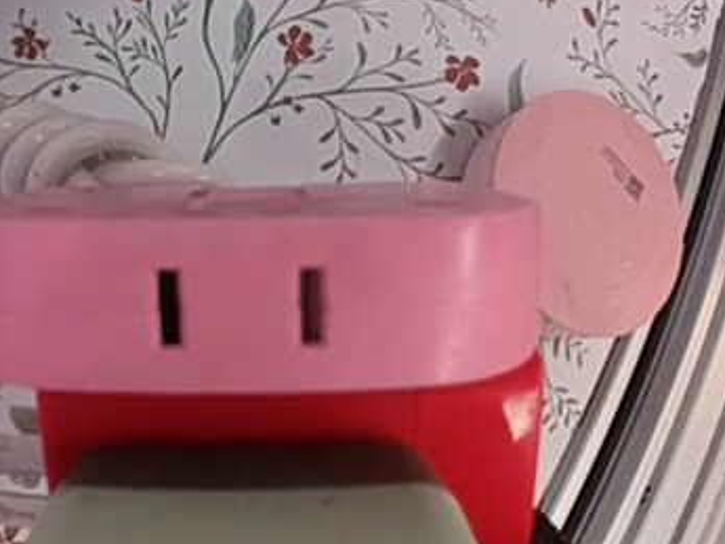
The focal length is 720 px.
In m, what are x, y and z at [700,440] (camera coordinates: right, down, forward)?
(0.164, 0.084, 0.318)

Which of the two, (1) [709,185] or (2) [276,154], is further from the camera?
(1) [709,185]

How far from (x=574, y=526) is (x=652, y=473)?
0.153ft

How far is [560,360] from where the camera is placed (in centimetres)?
29.4

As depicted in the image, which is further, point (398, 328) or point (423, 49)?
point (423, 49)

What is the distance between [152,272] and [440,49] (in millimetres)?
257

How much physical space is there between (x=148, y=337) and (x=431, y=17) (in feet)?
0.869

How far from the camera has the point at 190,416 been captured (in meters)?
0.076

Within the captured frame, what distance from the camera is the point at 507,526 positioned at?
83mm

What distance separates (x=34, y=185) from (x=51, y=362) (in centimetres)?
8.2

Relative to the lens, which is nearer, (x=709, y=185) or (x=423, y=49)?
(x=423, y=49)

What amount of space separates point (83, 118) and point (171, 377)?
0.091 meters

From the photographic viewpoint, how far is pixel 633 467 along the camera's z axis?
0.302m

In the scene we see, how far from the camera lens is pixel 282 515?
6.0 centimetres

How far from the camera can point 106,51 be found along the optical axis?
0.243m

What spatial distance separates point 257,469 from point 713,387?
318 mm

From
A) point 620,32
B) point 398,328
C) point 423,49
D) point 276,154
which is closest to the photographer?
point 398,328

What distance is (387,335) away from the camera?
0.209 ft

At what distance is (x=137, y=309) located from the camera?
61 millimetres

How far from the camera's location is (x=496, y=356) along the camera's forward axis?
67 mm

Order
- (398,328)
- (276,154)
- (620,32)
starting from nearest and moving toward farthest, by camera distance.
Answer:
(398,328) → (276,154) → (620,32)

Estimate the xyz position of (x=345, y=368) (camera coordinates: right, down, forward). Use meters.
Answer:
(-0.001, 0.009, 0.064)

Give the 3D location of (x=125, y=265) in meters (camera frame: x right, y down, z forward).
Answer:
(-0.020, 0.000, 0.059)
